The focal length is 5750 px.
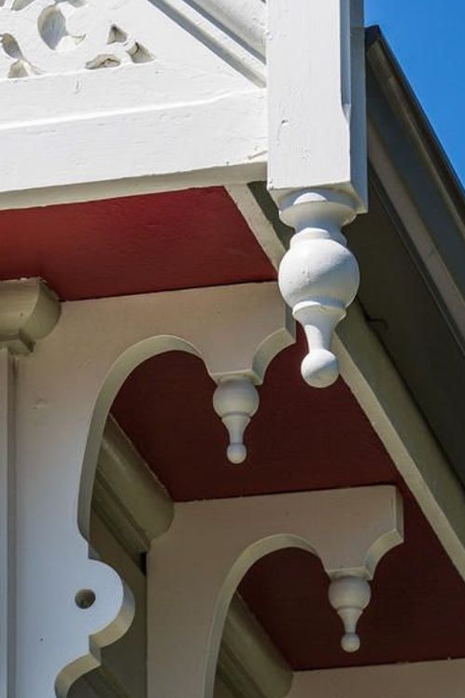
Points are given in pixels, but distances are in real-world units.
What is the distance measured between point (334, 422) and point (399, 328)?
14.8 inches

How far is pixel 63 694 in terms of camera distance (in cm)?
756

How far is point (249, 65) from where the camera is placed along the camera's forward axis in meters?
6.97

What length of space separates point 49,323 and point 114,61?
2.80 ft

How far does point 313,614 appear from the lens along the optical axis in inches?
387

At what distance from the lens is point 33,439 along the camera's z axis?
25.6 feet

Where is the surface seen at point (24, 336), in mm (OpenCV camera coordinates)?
(-283, -17, 7832)

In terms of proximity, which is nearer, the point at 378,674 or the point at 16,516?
the point at 16,516

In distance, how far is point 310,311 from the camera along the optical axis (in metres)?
6.73

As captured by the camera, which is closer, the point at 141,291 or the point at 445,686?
the point at 141,291

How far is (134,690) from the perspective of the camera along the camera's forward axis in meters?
8.85

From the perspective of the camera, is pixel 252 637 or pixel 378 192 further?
pixel 252 637

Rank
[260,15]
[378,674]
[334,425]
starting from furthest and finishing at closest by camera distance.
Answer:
[378,674] → [334,425] → [260,15]

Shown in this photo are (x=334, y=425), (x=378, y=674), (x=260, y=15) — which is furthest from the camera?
(x=378, y=674)

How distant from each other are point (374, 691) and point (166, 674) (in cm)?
119

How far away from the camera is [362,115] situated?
6.92m

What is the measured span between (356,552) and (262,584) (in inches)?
37.9

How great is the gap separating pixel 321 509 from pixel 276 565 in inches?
27.5

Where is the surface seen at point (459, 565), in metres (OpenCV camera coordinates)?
(0.36, 0.35, 9.15)

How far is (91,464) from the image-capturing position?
7836 millimetres

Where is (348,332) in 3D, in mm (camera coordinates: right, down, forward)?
(159, -22, 7862)

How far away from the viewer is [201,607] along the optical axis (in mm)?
8966

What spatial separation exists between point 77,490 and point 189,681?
4.10 ft
